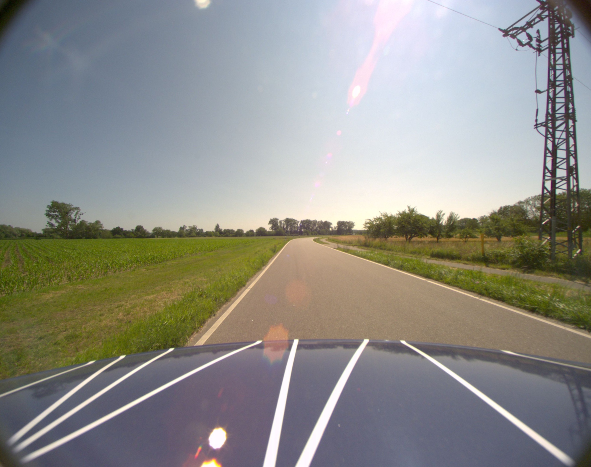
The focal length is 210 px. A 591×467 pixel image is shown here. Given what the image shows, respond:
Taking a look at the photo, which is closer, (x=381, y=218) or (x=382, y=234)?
(x=382, y=234)

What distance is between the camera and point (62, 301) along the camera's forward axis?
24.6ft

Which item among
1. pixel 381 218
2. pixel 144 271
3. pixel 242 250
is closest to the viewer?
pixel 144 271

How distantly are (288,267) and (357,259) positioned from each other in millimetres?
5669

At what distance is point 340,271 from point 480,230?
34320mm

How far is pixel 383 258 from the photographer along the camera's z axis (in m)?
12.4

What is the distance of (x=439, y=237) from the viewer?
33253 millimetres

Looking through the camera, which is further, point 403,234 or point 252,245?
point 252,245

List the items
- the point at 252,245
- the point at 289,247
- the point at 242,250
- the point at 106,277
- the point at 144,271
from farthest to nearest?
the point at 252,245
the point at 242,250
the point at 289,247
the point at 144,271
the point at 106,277

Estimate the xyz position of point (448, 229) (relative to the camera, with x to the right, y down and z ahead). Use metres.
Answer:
(23.26, -0.96, 31.72)

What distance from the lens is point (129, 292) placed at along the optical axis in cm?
877

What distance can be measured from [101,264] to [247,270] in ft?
45.5

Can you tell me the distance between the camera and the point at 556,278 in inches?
342

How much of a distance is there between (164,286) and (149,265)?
21.1ft

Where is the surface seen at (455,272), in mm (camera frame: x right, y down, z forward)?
(7443, 1724, 9707)

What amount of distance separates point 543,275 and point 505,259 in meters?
2.26

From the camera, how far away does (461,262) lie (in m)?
13.1

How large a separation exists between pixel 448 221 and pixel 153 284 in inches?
1478

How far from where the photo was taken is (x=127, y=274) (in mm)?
12258

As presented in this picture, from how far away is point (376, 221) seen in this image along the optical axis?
35295 millimetres

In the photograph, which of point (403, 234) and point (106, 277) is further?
point (403, 234)

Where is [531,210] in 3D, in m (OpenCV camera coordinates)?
(89.65, -9.52, 79.25)

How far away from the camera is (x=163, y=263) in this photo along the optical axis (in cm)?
1656
